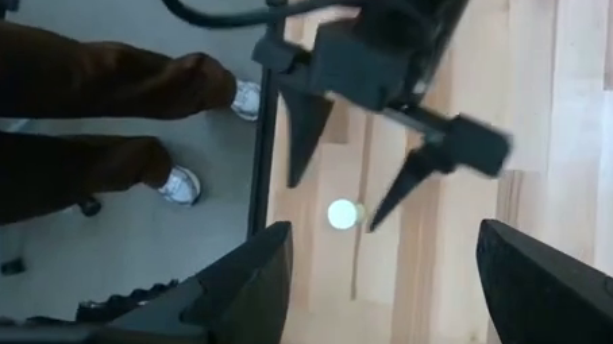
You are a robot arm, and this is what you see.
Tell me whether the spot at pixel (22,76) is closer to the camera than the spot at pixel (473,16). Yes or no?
No
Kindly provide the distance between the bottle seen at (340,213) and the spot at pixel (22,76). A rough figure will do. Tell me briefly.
I'd say 648 mm.
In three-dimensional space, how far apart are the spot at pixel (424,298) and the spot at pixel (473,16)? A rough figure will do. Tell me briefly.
Straight line: 281 mm.
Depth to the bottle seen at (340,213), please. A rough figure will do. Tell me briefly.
I'd say 385 mm.
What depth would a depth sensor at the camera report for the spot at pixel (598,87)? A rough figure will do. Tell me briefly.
Estimated at 378 mm.
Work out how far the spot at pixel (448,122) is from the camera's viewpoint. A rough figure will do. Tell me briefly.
Roughly 274 mm.
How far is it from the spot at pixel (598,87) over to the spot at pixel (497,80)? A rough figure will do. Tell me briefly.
Looks like 90 mm.
